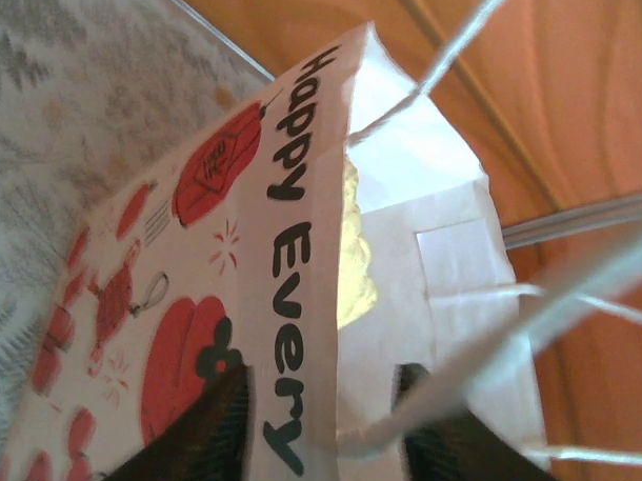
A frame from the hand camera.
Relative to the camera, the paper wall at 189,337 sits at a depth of 0.142 m.
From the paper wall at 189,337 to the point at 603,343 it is 0.806 m.
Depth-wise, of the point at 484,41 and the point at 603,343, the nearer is the point at 484,41.
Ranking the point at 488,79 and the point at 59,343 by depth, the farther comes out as the point at 488,79.
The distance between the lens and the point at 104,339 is 0.185 m.
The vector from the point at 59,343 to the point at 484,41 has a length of 0.547 m.
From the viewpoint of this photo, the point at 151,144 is 0.373 m away.
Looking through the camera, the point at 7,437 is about 0.237 m away.
